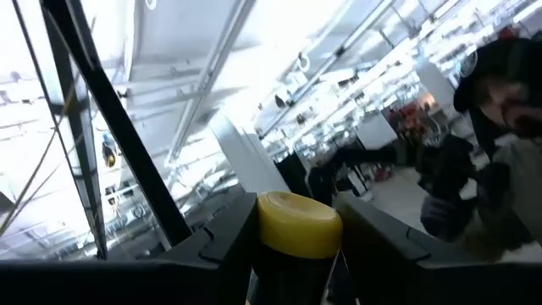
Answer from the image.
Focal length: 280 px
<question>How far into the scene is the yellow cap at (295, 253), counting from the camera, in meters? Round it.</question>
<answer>Its depth is about 0.09 m.</answer>
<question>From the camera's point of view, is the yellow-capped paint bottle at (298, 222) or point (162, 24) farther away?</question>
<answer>Point (162, 24).</answer>
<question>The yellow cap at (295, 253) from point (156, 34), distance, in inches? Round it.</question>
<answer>116 in</answer>
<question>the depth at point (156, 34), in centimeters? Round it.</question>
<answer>About 255 cm from the camera.</answer>
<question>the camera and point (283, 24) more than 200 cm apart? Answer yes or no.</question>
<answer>Yes.</answer>
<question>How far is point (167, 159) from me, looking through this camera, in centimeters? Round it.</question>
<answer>Looks like 474 cm.</answer>
